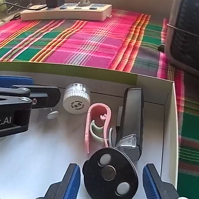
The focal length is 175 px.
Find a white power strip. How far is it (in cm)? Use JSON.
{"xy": [66, 11], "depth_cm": 35.5}
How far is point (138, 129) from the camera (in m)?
0.135
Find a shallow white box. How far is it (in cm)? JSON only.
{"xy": [171, 133], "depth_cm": 14.2}
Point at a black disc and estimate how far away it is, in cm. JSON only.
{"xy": [110, 182], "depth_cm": 11.7}
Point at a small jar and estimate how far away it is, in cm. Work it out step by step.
Pixel: (76, 100)
Opposite edges: (75, 83), (77, 114)
Apparent span = sqrt((77 - 75)^2 + (114 - 83)^2) = 31 px
True span ≈ 3.1 cm
Distance from the camera = focal length * true span / apparent span = 175 * 3.1 / 31 = 17.5 cm
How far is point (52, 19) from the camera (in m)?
0.377
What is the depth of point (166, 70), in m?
0.236
